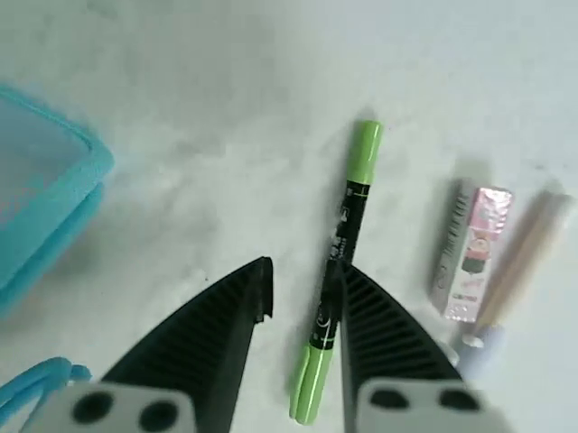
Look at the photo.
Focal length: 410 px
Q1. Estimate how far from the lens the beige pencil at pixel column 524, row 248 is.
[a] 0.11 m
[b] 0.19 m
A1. [b] 0.19 m

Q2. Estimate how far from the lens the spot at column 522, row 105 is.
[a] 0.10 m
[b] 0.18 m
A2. [b] 0.18 m

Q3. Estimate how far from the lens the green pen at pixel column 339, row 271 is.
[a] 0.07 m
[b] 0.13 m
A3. [b] 0.13 m

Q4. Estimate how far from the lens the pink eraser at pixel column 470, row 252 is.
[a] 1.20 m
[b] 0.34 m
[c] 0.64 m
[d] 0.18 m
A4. [d] 0.18 m

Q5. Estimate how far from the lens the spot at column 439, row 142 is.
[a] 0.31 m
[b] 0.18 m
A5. [b] 0.18 m

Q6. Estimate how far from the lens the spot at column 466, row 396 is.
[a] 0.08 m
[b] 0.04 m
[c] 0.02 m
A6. [a] 0.08 m

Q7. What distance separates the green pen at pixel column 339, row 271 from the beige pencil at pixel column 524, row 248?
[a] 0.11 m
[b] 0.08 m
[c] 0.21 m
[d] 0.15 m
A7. [a] 0.11 m

